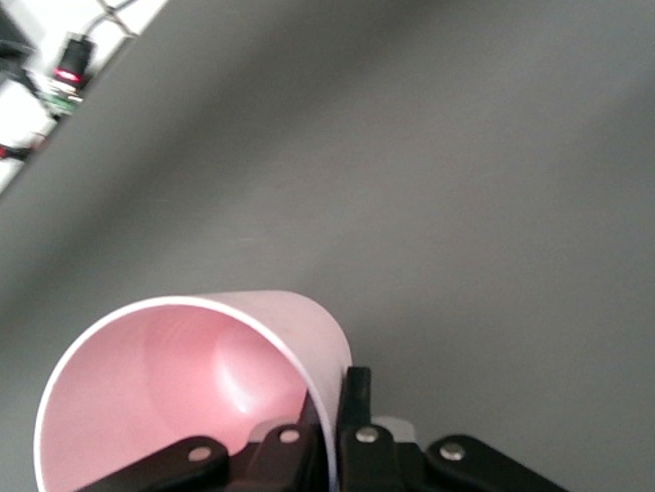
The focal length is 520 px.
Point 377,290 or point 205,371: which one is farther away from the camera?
point 377,290

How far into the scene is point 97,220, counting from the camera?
62.0 centimetres

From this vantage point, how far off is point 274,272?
57.6 centimetres

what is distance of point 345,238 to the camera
54.6 centimetres

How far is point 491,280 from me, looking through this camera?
51.7 centimetres

